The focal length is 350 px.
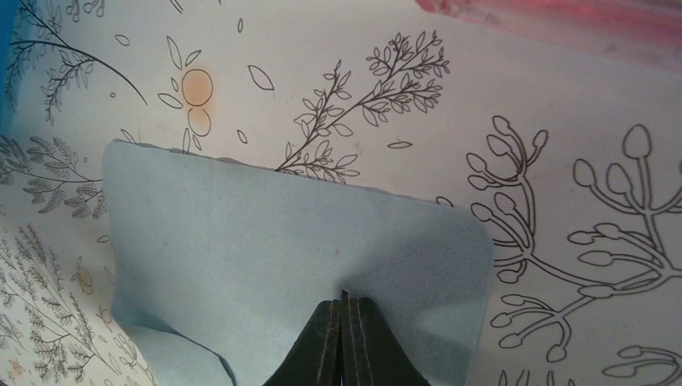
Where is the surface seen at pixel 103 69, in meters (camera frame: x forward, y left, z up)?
(0.120, 0.084, 0.045)

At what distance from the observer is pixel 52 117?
140 mm

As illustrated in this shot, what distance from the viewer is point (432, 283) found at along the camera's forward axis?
85 mm

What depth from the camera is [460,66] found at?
0.236ft

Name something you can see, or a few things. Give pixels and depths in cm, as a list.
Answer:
- blurred translucent strip (556, 19): 6.3 cm
- cloth (282, 257): 10.4 cm

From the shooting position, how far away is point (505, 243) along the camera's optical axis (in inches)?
2.99

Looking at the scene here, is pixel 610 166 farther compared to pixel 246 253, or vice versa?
pixel 246 253

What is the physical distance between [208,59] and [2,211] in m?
0.166

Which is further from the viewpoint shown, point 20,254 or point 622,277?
point 20,254

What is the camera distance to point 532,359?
79 millimetres

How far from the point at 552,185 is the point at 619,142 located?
0.044ft

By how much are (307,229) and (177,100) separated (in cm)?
5.9

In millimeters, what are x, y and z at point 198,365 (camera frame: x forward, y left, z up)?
(135, 57, -67)

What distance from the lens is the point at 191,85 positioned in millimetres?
104

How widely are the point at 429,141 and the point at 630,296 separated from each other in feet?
0.165

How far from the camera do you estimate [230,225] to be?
0.361ft

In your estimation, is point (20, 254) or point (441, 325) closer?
point (441, 325)

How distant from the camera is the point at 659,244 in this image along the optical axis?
0.210 ft
